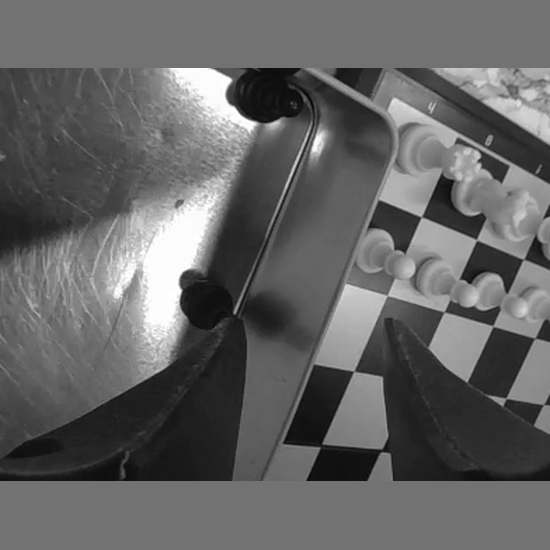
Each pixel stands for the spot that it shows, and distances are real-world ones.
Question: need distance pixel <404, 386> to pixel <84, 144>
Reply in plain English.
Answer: It's about 11.9 cm.

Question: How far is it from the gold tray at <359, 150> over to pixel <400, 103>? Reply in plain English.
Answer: Roughly 3.4 cm in a straight line.

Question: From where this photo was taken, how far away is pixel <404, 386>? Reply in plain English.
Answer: Somewhere near 9.9 cm.

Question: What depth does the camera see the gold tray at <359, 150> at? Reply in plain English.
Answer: It's 17.4 cm away.

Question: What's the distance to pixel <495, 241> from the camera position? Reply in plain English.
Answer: Roughly 23.7 cm from the viewpoint.

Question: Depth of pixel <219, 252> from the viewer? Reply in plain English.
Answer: Its depth is about 20.4 cm.

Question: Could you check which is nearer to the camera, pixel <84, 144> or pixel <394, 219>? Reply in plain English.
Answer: Pixel <84, 144>, I think.

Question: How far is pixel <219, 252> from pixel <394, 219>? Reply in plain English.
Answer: Roughly 6.2 cm in a straight line.

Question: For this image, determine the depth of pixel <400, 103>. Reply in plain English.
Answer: Roughly 19.5 cm.

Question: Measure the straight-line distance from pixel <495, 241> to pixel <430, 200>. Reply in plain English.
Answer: My estimate is 4.1 cm.

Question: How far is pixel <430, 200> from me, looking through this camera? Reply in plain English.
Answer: Close to 21.6 cm.

